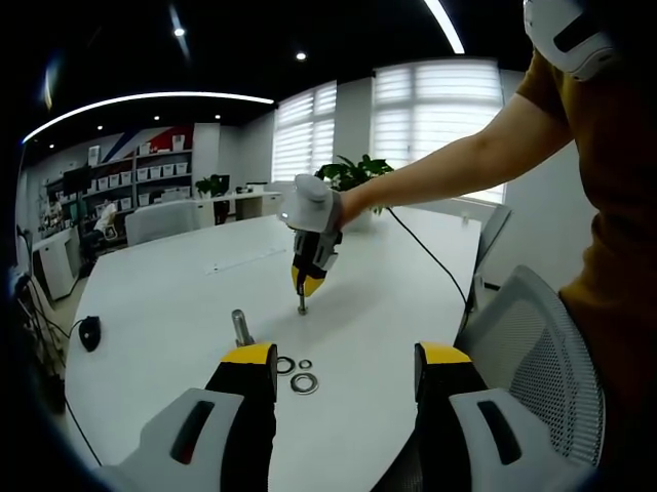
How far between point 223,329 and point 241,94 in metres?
4.400

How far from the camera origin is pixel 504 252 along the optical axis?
1765mm

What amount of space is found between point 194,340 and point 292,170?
12.749 ft

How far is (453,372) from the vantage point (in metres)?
0.073

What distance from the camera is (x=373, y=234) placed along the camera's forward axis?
1.018 metres

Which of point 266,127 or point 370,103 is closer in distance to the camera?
point 370,103

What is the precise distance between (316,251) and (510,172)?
34.1cm

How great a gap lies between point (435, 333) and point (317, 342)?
209 mm

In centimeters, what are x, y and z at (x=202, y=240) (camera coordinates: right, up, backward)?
(-58.5, 5.0, -80.6)

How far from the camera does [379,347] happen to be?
0.313 metres

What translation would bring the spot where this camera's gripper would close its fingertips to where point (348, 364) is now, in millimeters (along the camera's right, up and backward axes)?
(11, -101, -164)

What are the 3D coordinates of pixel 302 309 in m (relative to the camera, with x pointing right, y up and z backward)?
(-0.066, -0.105, -0.387)

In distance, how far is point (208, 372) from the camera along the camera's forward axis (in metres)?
0.227

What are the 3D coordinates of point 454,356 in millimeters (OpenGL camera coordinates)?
(56, -50, -85)

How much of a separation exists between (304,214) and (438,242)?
82.2cm

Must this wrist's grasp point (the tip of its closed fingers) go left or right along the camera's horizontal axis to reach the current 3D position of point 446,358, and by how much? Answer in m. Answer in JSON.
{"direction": "right", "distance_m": 0.048}

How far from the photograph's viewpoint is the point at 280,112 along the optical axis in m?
3.680

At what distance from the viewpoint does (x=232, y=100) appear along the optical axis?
3.524 m

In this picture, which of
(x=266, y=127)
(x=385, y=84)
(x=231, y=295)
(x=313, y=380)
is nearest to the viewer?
(x=313, y=380)

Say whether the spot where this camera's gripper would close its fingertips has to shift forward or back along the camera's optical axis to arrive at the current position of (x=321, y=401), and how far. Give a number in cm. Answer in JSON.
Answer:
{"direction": "forward", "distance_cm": 10.0}

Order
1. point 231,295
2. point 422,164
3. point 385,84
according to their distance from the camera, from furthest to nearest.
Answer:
point 385,84 > point 231,295 > point 422,164

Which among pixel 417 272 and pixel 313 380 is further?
pixel 417 272

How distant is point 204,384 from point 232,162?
571.1cm

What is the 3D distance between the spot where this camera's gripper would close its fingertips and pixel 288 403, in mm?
165

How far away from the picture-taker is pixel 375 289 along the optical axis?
0.499 metres

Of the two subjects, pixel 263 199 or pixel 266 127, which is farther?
pixel 266 127

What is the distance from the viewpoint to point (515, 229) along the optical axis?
1.634 m
